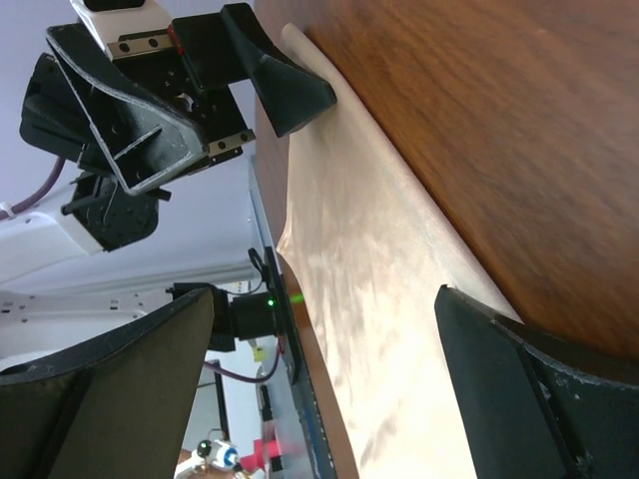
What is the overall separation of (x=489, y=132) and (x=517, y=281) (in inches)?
1.83

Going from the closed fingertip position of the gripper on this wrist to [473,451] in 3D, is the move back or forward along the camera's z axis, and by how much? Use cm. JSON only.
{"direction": "back", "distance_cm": 3.7}

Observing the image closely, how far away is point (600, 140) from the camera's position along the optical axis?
0.087 meters

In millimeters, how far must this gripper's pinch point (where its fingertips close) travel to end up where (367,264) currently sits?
86

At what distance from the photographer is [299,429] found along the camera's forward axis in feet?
1.808

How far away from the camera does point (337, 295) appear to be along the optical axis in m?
0.303

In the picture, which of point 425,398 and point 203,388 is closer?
point 425,398

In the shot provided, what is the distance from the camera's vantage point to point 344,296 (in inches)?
11.31

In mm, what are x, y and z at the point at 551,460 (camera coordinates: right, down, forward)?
(43, 41, 74)

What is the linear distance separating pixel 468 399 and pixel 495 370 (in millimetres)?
24

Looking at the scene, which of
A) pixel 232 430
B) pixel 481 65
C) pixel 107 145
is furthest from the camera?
pixel 232 430

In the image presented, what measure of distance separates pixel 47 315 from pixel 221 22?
14.35 inches

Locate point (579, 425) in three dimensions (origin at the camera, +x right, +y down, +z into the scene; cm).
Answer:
(4.2, 3.0, 6.5)

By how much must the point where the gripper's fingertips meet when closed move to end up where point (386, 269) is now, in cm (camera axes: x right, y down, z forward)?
(3.2, -0.5, 5.7)

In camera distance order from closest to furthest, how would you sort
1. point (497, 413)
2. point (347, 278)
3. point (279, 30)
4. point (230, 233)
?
point (497, 413) → point (347, 278) → point (279, 30) → point (230, 233)

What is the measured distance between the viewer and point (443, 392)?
0.548 ft

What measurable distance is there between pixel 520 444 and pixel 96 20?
0.314 meters

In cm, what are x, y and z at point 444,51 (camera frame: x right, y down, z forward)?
(4.1, -6.8, 13.5)

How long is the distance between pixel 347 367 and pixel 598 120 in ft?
0.824

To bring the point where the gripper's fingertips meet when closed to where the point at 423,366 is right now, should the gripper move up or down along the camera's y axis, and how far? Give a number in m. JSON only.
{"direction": "down", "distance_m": 0.038}

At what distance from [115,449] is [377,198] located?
15.7 cm

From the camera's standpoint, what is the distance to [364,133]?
0.205 metres

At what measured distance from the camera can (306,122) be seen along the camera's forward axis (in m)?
0.269

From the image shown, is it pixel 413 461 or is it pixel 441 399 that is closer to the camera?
pixel 441 399

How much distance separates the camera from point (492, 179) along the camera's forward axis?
0.399 ft

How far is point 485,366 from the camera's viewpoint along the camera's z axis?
10.4cm

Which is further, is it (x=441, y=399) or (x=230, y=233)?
(x=230, y=233)
